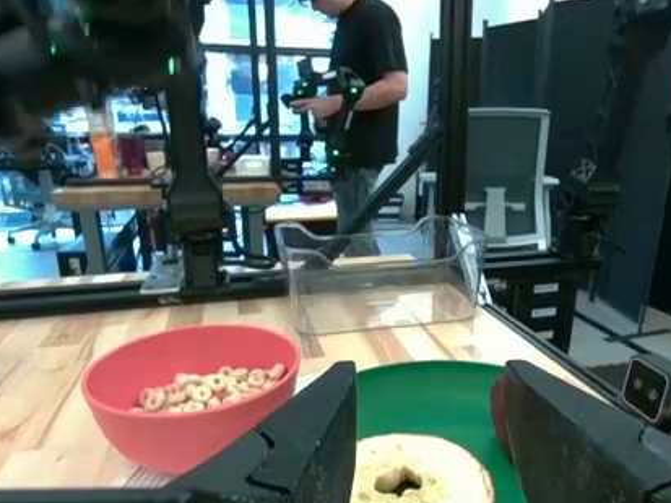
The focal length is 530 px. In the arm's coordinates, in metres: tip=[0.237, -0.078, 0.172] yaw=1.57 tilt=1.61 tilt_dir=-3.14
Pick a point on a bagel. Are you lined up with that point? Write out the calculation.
Bagel: pixel (411, 494)
Where the gripper would land if lowered vertically: below the image
Gap right in the image ≈ 0.008 m
Gap up in the image ≈ 0.168 m
Image right, in the arm's axes = (cos(yaw), sin(yaw)) = (cos(1.57), sin(1.57)) = (0.001, 1.000)
Image up, in the arm's axes = (-sin(yaw), cos(yaw)) = (-1.000, 0.001)
Move = gap right × image right + gap up × image up = 0.008 × (0.001, 1.000) + 0.168 × (-1.000, 0.001) = (-0.168, 0.008) m
Target = tip + move = (0.237, -0.078) + (-0.168, 0.008) = (0.069, -0.070) m
Distance to move = √((-0.168)² + 0.008²) = 0.168 m
Lined up (within 0.02 m)? 0.168 ≥ 0.02, so no
